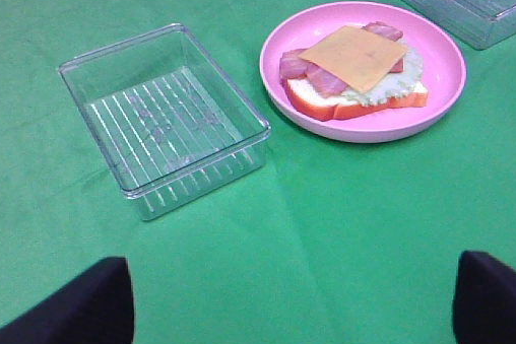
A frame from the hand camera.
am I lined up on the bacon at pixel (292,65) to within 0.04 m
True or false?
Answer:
True
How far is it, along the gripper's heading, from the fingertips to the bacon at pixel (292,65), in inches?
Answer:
16.6 in
